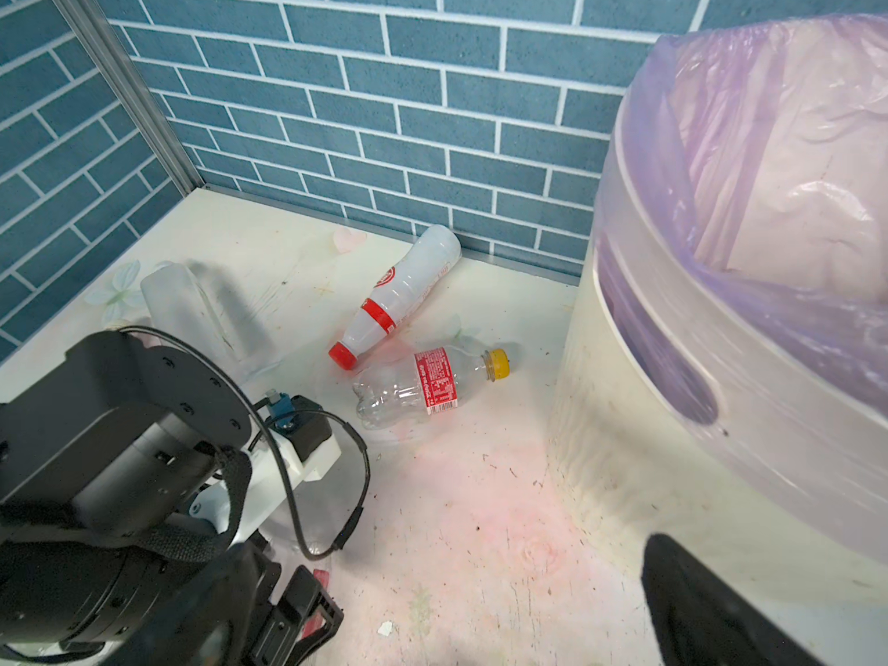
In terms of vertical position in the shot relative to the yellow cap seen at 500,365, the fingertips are further down.
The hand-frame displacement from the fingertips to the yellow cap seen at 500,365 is 0.06m right, 0.13m down and 0.30m forward.
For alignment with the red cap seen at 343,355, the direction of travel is left.
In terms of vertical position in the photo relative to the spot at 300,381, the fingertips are further down.
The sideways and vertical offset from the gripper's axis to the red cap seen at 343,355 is 0.12m left and 0.14m down.
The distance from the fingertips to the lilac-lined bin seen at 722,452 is 0.11m.
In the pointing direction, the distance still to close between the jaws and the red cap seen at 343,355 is 0.33m.
